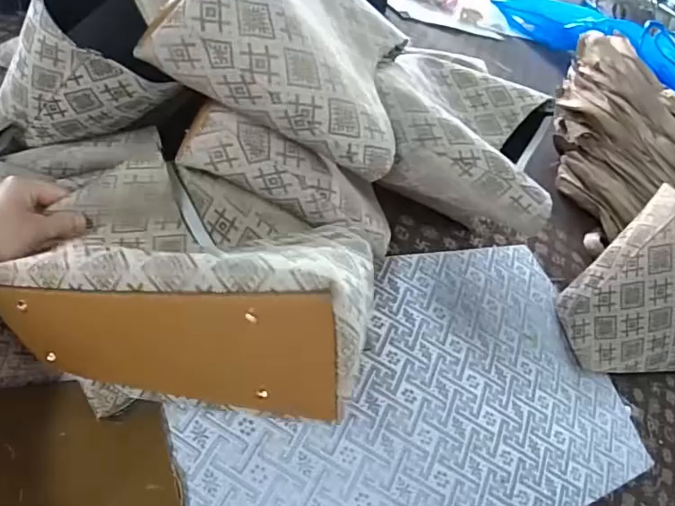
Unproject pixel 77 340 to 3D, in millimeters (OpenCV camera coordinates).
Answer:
(-191, 64, 370)

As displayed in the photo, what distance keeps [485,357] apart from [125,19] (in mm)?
553

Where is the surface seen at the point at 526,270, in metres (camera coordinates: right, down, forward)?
(0.266, 0.020, 0.737)

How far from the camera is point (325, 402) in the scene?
1.140 ft

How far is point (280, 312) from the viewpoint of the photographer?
1.063 ft

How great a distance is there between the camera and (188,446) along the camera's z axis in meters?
0.44

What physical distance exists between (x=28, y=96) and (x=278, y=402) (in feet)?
1.16

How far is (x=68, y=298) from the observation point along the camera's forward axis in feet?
1.14

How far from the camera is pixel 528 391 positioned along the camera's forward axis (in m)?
0.59

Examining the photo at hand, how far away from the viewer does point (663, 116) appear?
0.78 metres

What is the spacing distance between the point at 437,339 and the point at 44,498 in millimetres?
435

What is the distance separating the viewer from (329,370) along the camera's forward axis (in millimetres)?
338

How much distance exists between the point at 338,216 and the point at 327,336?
8.90 inches

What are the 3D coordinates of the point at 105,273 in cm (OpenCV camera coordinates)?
(-15.1, 1.3, 33.8)

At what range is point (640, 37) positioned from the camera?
4.039ft

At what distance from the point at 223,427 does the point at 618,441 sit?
47.3cm

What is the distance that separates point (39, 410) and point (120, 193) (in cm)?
20.8

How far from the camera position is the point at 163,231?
1.650 ft
